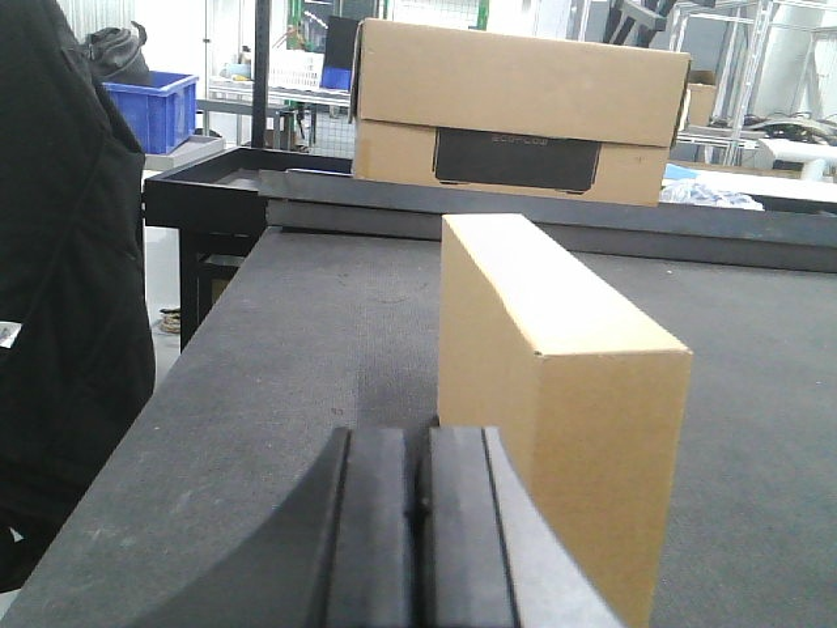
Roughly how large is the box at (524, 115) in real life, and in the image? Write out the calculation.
Real size ≈ 46.8 cm
Endpoints: (354, 97), (674, 131)
Size in the image = √((674 - 354)² + (131 - 97)²) = 322 px
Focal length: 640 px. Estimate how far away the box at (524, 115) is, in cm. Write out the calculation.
Distance = focal length · real size / size in the image = 640 · 46.8 / 322 = 93.0 cm
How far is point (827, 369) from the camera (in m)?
0.620
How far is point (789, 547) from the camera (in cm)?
36.0
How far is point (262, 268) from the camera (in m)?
0.766
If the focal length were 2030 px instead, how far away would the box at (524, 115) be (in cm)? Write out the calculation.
Distance = focal length · real size / size in the image = 2030 · 46.8 / 322 = 295.0 cm
